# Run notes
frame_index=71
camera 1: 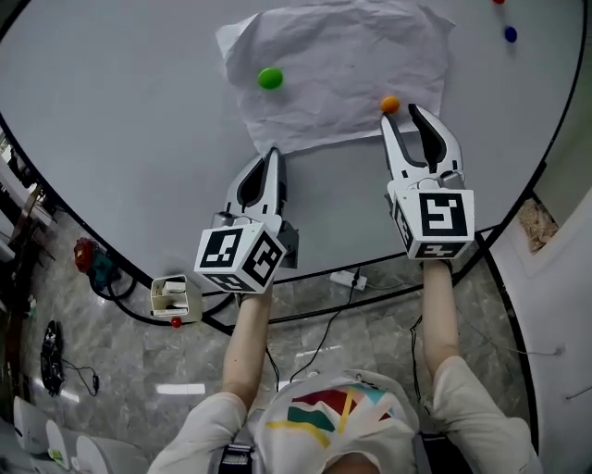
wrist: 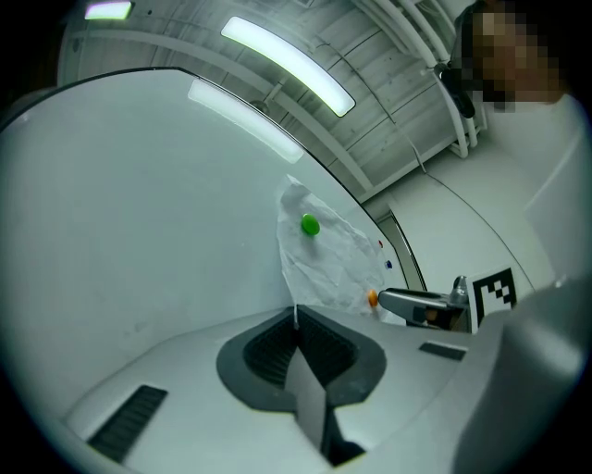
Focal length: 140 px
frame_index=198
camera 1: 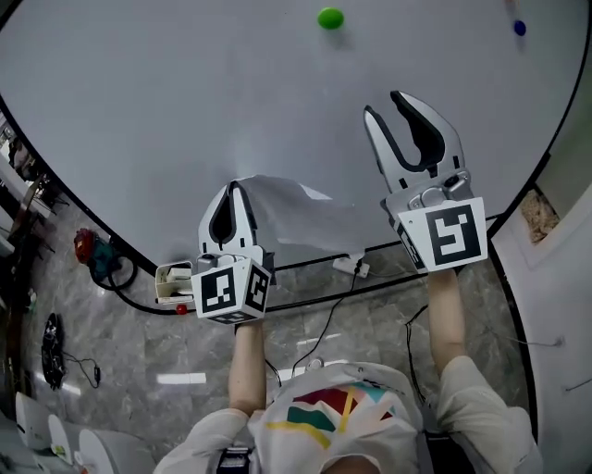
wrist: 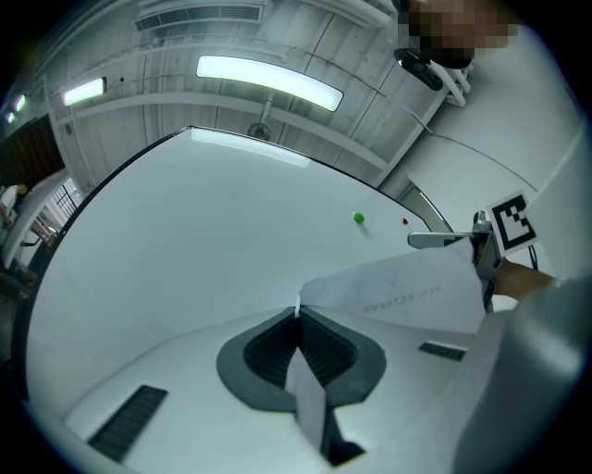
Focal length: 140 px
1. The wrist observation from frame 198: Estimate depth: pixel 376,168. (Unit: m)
About 1.593 meters.
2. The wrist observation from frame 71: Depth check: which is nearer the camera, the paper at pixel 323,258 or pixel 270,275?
The nearer one is pixel 270,275.
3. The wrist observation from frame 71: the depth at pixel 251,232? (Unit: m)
Pixel 251,232 sits about 0.120 meters away.
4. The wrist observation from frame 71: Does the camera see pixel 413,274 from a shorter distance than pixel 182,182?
no
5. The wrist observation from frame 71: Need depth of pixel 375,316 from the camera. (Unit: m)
It's roughly 0.192 meters from the lens.
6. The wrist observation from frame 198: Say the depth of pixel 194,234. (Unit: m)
0.147 meters, roughly.
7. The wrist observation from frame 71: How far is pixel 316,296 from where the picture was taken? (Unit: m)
The camera is 0.143 meters from pixel 316,296.
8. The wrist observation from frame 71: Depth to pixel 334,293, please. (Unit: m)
It's roughly 0.156 meters from the lens.
